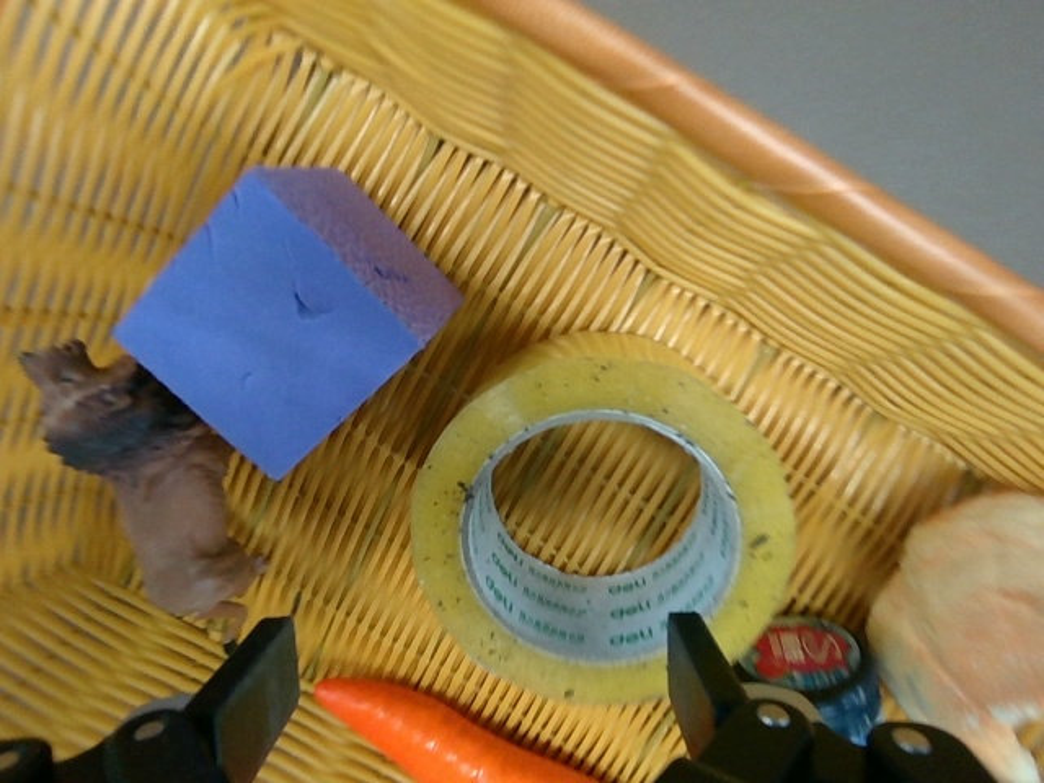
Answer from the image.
Q1. What would you say the width of the tape at (578,637) is in meters?
A1. 0.112

Q2. Estimate the purple cube's real width, not how big it looks in the image. Give it in meters.
A2. 0.081

Q3. Range to the tape at (578,637) in meters?
A3. 0.207

